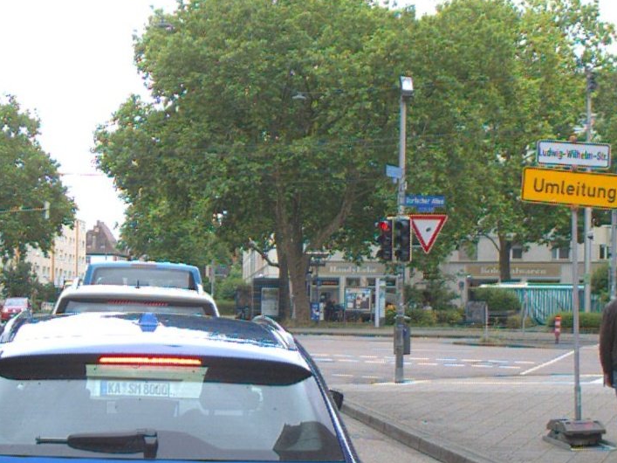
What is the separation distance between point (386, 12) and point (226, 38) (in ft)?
26.0

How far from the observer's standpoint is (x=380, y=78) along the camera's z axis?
223 feet

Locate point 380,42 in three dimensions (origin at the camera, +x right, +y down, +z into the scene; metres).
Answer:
(3.48, -8.91, 71.01)

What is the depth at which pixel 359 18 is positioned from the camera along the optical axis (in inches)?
2824

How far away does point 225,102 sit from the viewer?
232ft

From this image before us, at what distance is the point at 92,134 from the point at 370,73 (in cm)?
1527

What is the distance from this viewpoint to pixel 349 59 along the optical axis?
67.8m

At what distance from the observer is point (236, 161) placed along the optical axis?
6931cm

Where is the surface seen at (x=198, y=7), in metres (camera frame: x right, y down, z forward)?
(-5.85, -11.31, 75.09)

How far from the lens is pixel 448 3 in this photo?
7258 cm

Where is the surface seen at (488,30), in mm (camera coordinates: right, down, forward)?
(8806, -9478, 71686)

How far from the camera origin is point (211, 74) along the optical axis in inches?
2739

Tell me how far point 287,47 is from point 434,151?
8865mm

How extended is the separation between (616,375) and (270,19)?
197 feet

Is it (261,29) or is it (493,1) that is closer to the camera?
(261,29)

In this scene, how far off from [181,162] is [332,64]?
866 centimetres

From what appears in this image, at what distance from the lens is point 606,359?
1206 centimetres

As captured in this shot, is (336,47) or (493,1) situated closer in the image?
(336,47)

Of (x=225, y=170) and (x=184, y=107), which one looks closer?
(x=225, y=170)

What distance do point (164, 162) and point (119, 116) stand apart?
5.27m

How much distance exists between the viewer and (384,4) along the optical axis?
7744cm
